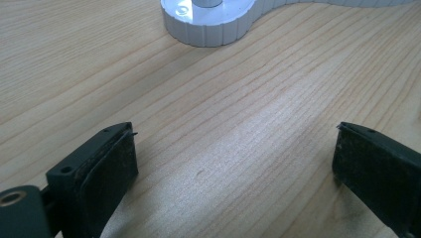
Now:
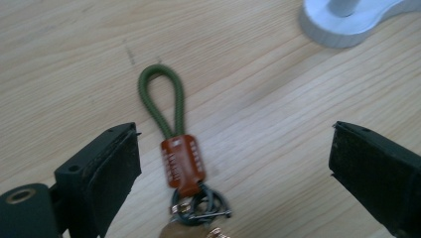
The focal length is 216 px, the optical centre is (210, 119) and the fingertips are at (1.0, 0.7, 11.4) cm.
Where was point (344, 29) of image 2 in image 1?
[209, 20]
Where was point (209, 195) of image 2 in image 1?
out of view
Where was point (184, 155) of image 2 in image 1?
out of view
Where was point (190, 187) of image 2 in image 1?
out of view
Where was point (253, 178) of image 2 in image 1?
out of view
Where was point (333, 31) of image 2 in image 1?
[194, 22]
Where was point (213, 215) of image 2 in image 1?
out of view
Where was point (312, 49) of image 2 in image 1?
[178, 51]
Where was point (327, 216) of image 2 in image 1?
out of view
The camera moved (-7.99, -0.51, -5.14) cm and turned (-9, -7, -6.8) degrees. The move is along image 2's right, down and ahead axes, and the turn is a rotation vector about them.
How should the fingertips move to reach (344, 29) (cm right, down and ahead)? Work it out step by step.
In image 1: (209, 20)
Lens distortion: small
With the camera's turn undone = (209, 20) rotated by (9, 7, 6.8) degrees = (252, -24)
Shift in x = 252 − 344 = -92 px
Pixels from centre = 252 − 210 = 42 px
Depth = (focal length × move right − pixels from centre × move ahead) / shift = (216 × (-7.99) − 42 × (-5.14)) / (-92) = (-1725.84 − (-215.88)) / (-92) = -1509.96 / (-92) = 16.4 cm
Right of the camera = (x − centre x) × depth / focal length = (344 − 210) × 16.4 / 216 = 10.2 cm
Down from the camera = (y − centre y) × depth / focal length = (29 − 119) × 16.4 / 216 = -6.8 cm
Offset = (right, down, depth) − fingertips = (10.2, -6.8, 16.4) − (1.0, 0.7, 11.4) = (9.2, -7.5, 5.0) cm
Between the fingers? no
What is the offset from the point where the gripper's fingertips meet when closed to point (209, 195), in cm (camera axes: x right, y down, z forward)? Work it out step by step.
In image 1: out of view, so can't triangulate
Estimated depth ≈ 13.7 cm
Right of the camera = (x − centre x) × depth / focal length = (209 − 210) × 13.7 / 216 = -0.1 cm
Down from the camera = (y − centre y) × depth / focal length = (195 − 119) × 13.7 / 216 = 4.8 cm
Offset = (right, down, depth) − fingertips = (-0.1, 4.8, 13.7) − (1.0, 0.7, 11.4) = (-1.1, 4.1, 2.3) cm
Between the fingers? no
